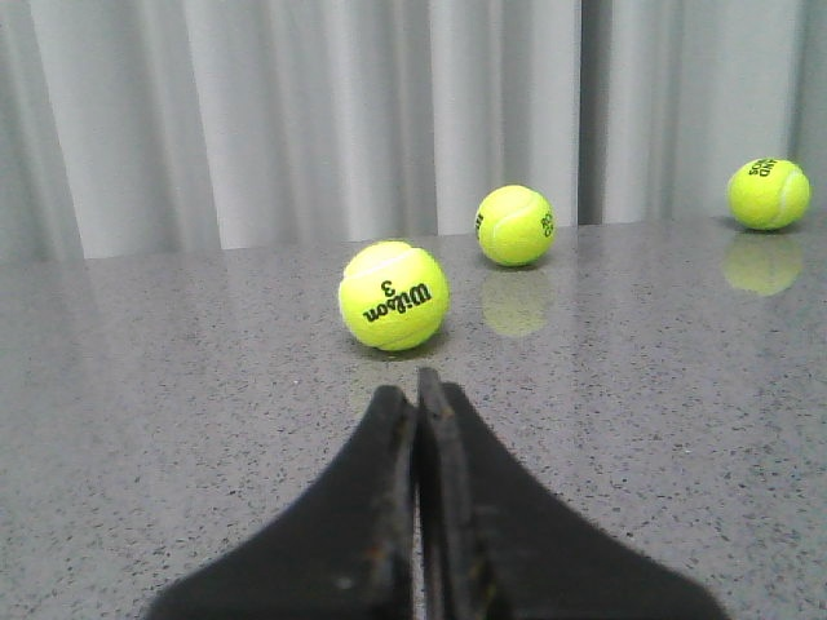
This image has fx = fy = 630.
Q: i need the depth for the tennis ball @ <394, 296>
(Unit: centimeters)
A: Roughly 36.4 centimeters.
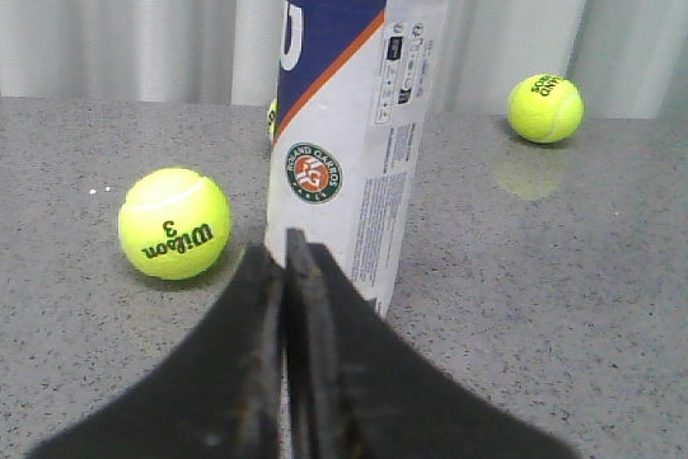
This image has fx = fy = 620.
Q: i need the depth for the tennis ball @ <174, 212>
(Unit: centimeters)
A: Roughly 35.6 centimeters.
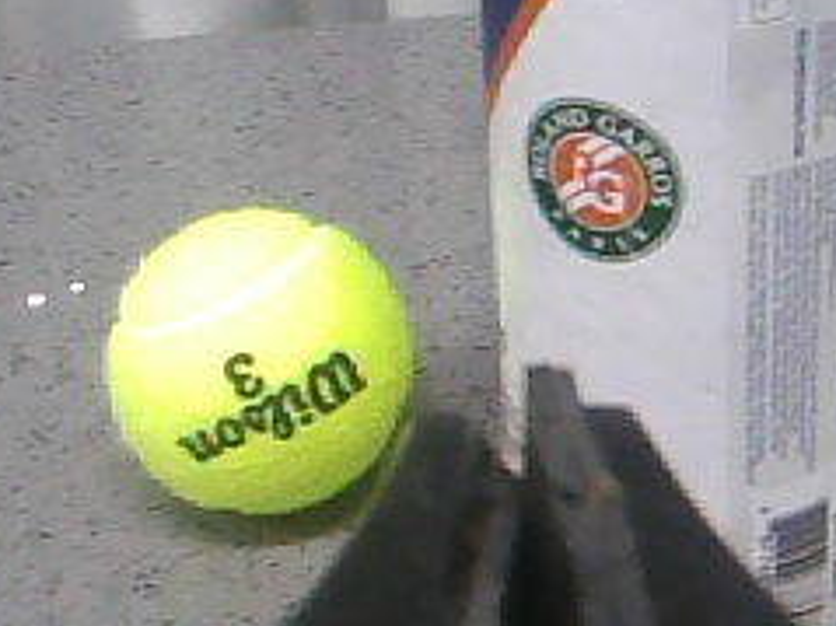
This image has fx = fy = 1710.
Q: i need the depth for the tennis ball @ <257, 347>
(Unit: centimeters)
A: Roughly 35.7 centimeters.
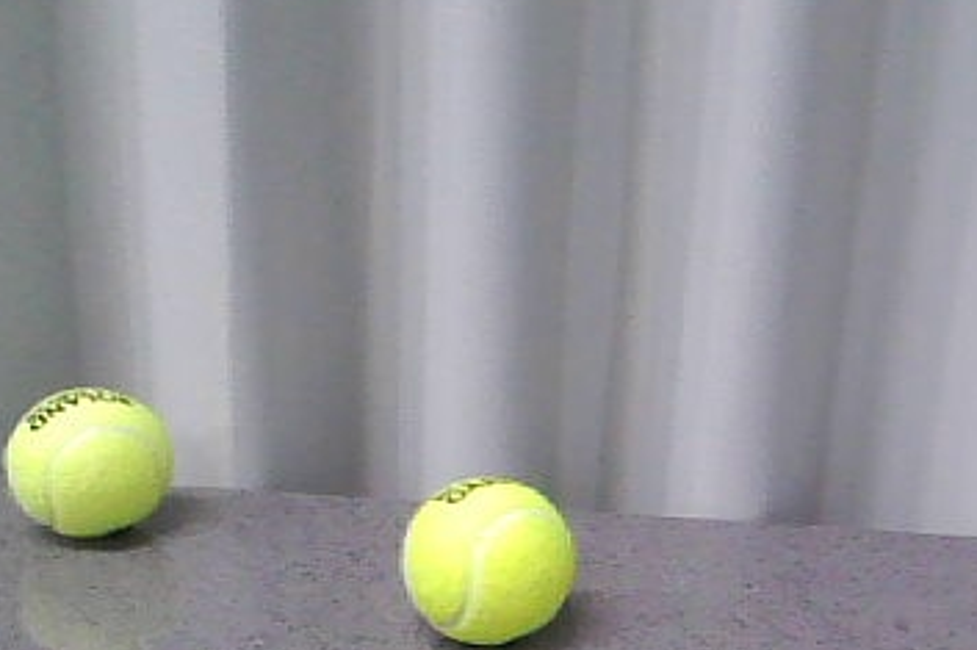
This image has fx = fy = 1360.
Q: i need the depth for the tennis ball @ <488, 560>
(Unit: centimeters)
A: Roughly 51.3 centimeters.
